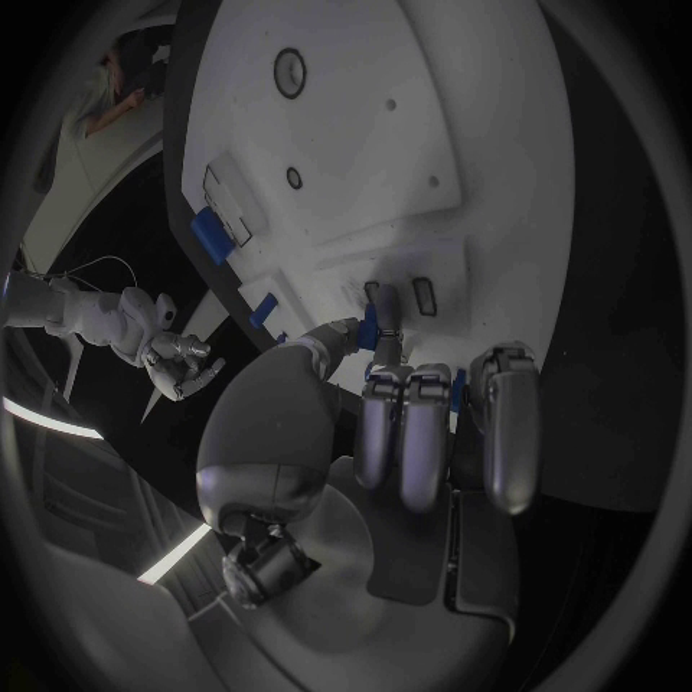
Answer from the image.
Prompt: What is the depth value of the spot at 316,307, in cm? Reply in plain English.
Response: The distance between the lens and the spot at 316,307 is 21.3 centimeters.

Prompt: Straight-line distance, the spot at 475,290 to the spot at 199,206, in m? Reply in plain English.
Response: A string stretched from the spot at 475,290 to the spot at 199,206 would measure 0.337 meters.

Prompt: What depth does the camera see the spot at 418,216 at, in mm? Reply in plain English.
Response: The camera sees the spot at 418,216 at a depth of 88 millimeters.

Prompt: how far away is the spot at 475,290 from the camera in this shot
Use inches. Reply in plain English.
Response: From the viewpoint of this photo, the spot at 475,290 is 3.7 inches away.

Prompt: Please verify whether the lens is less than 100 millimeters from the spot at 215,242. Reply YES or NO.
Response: NO

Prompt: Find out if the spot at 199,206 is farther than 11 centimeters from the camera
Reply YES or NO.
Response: YES

